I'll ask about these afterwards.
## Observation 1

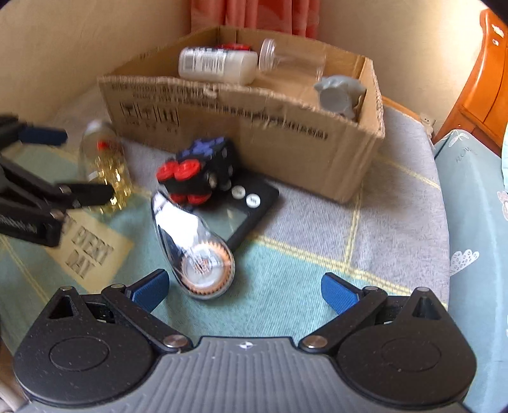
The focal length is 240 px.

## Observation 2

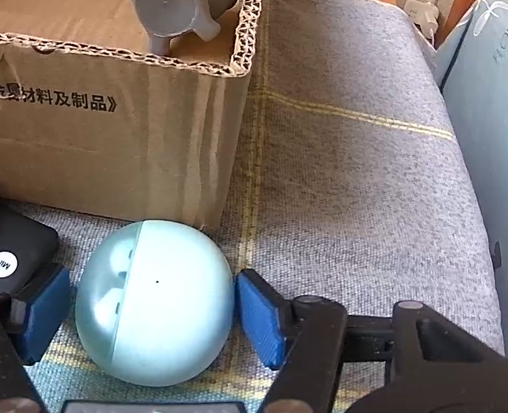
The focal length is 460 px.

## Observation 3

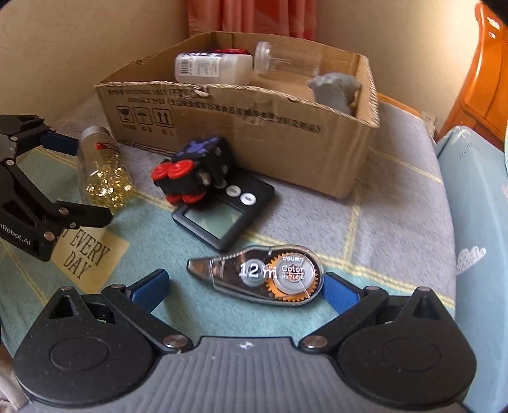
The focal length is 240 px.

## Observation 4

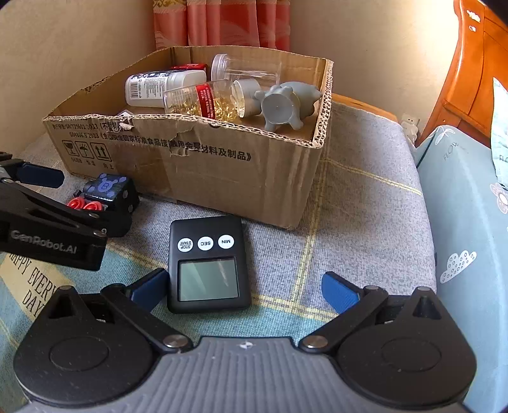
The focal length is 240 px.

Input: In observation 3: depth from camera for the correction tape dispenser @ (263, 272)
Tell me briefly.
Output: 14.2 cm or so.
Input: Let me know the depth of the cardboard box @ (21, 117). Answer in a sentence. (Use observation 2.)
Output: That's 13.0 cm.
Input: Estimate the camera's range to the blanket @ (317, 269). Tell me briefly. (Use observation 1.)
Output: Somewhere near 16.2 cm.
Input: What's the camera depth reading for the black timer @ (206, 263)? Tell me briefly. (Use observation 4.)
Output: 14.9 cm or so.
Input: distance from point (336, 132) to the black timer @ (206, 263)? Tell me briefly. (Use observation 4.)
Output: About 22.4 cm apart.
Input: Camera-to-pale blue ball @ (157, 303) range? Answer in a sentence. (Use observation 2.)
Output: It's about 12.1 cm away.
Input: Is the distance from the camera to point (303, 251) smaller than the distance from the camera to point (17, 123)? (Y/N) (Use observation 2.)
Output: N.
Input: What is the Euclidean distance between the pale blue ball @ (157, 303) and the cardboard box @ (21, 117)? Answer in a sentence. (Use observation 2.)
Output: I get 7.2 cm.
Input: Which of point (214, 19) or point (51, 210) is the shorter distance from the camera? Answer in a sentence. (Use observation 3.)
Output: It's point (51, 210).
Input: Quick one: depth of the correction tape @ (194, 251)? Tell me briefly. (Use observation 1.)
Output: Maybe 14.6 cm.
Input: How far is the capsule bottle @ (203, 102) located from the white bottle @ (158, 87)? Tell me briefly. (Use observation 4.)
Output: approx 7.5 cm
